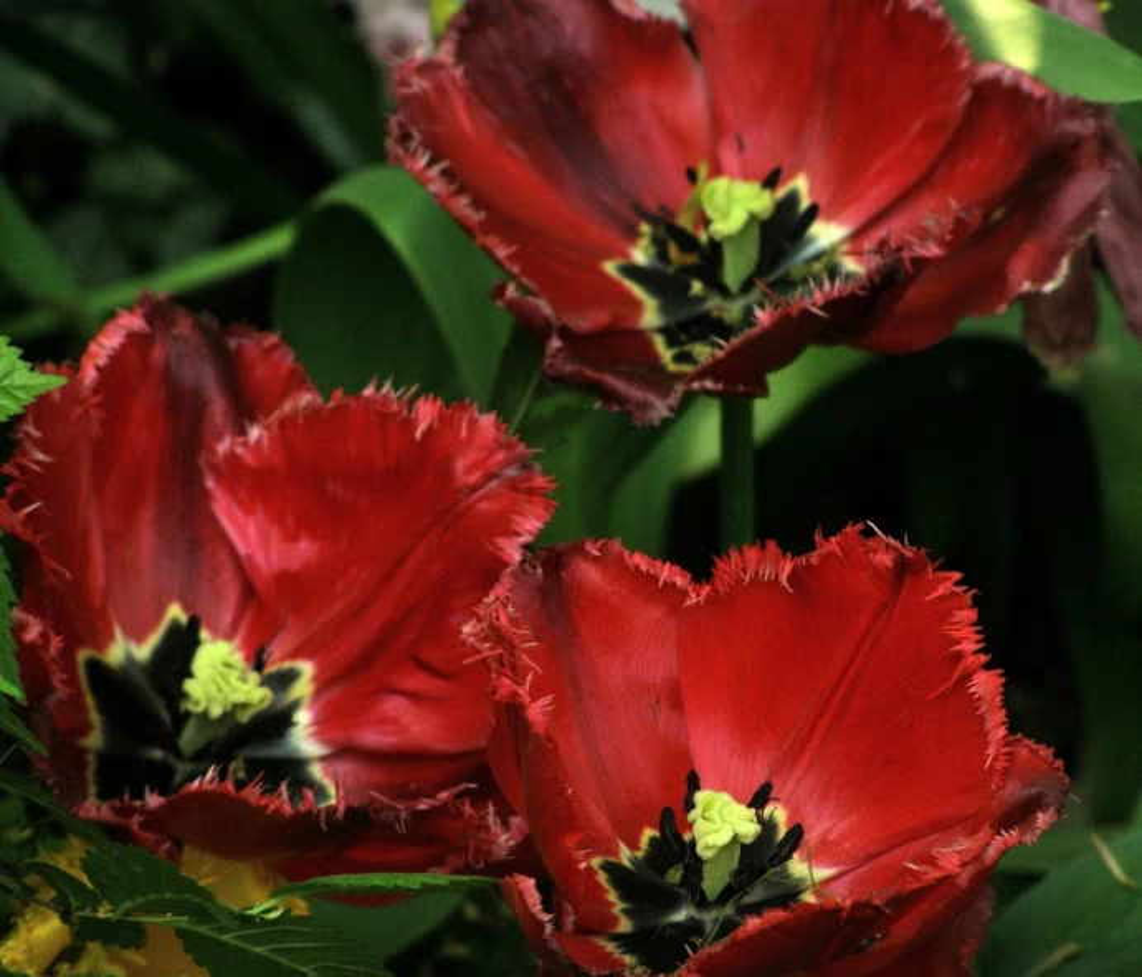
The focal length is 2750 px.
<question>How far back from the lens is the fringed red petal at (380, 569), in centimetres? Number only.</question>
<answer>39.8</answer>
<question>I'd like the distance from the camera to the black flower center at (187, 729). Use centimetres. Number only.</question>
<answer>40.4</answer>
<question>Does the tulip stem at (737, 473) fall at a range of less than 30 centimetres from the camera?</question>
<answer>No</answer>
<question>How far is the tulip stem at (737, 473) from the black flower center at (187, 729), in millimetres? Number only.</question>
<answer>98</answer>
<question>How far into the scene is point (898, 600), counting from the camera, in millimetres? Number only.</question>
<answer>359</answer>
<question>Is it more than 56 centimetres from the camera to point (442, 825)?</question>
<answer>No</answer>
